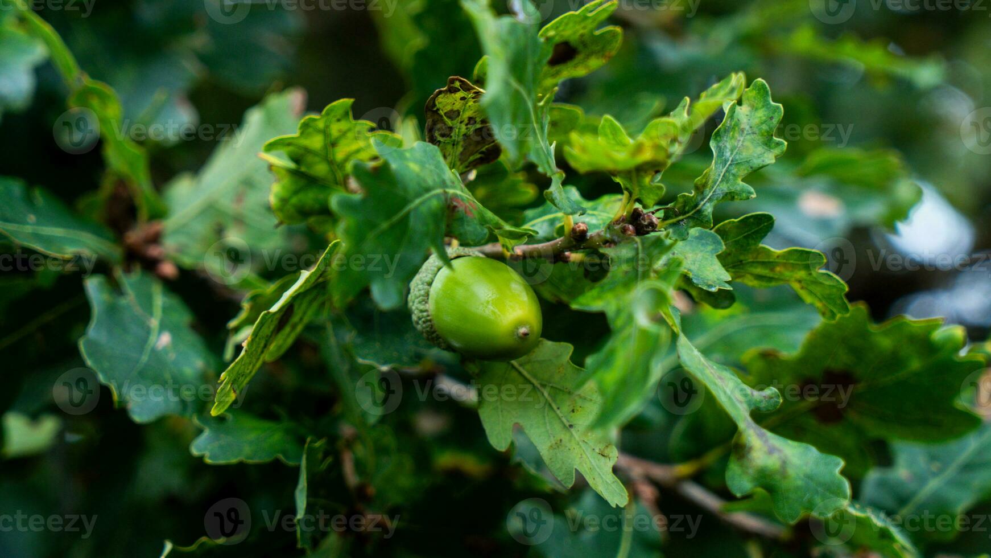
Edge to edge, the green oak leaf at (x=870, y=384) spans 0.05 m.
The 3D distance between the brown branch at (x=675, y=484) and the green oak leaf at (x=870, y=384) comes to 0.06 m.
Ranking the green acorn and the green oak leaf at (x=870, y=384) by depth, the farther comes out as the green oak leaf.
